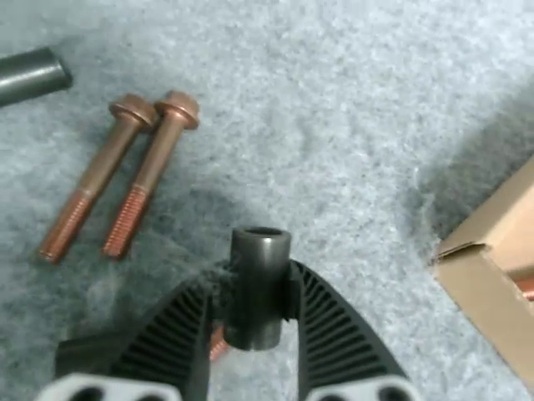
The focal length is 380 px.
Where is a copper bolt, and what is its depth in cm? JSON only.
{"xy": [136, 114], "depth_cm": 15.1}
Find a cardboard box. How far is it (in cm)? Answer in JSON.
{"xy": [488, 252], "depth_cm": 13.6}
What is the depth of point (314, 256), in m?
0.161
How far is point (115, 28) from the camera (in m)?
0.177
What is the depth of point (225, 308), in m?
0.112
